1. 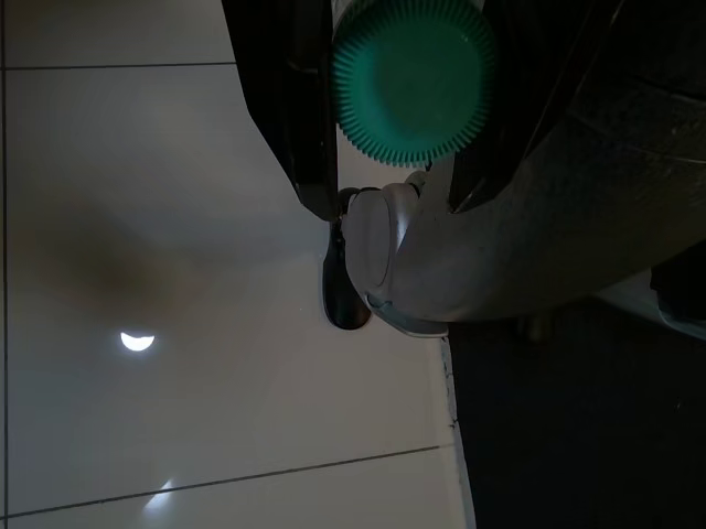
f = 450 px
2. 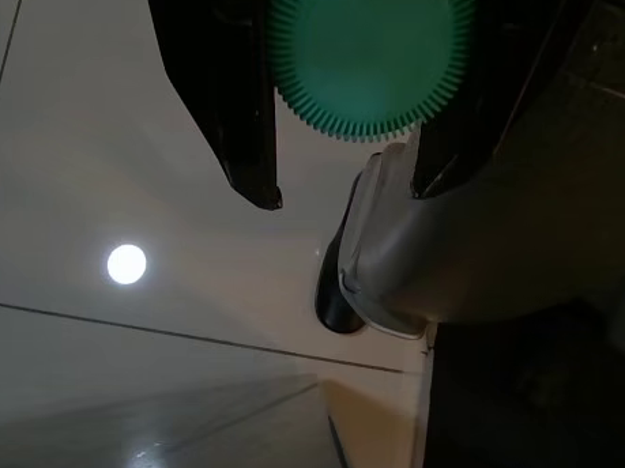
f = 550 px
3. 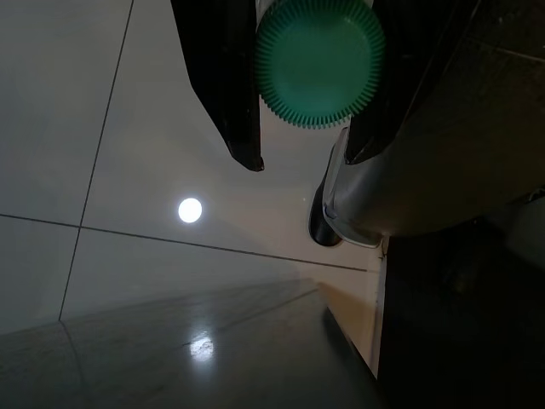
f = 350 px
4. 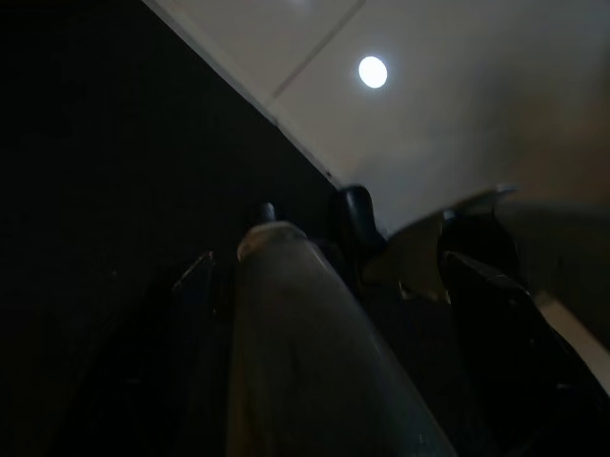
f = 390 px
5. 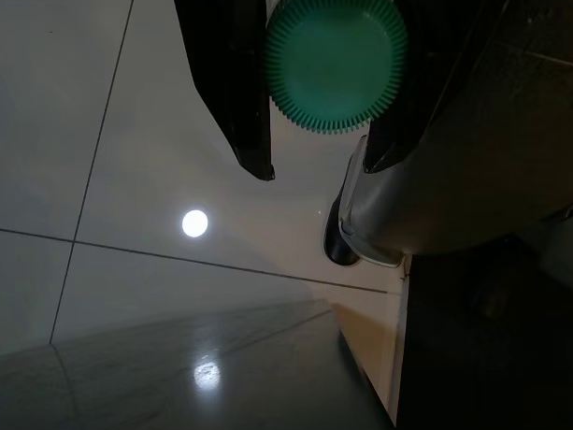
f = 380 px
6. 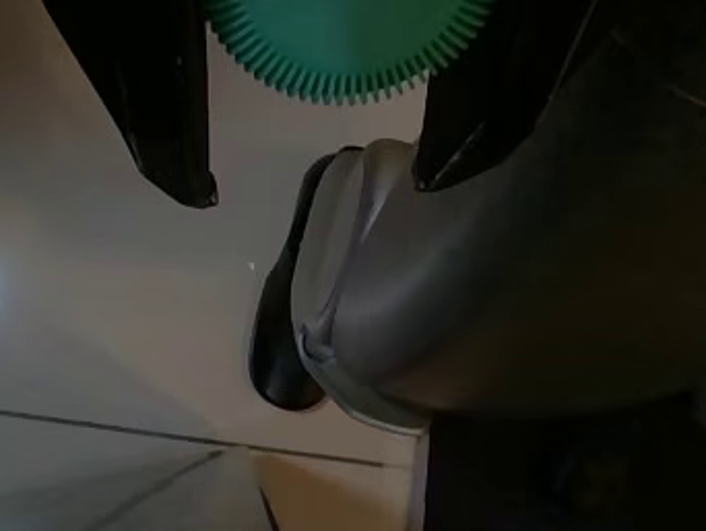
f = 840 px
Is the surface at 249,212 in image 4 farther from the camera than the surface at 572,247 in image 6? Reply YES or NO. YES
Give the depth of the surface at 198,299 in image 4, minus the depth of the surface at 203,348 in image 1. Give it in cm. -43.3
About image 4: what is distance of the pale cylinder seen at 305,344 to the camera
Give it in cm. 12.1
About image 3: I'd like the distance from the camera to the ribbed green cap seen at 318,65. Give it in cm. 7.6
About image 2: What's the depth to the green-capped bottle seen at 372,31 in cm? 7.4
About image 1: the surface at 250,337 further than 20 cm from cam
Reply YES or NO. YES
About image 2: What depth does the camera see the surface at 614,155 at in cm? 10.9
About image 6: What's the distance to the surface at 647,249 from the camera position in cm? 14.0
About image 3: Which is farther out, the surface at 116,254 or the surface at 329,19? surface at 116,254
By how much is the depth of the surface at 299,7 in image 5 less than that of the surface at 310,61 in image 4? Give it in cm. 53.6
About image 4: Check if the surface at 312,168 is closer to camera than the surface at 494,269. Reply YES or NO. NO
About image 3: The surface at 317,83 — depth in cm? 7.8
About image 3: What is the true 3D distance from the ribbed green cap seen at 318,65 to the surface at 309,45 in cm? 0.5
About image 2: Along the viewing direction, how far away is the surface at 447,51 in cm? 7.6
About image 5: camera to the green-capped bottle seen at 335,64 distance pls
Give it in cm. 7.4
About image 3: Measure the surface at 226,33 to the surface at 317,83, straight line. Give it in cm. 2.4
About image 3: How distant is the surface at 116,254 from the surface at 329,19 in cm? 58.7
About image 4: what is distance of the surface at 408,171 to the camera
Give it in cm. 63.9
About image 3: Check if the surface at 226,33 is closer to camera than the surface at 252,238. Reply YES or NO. YES
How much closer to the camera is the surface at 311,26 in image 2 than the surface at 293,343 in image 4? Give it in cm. 4.9
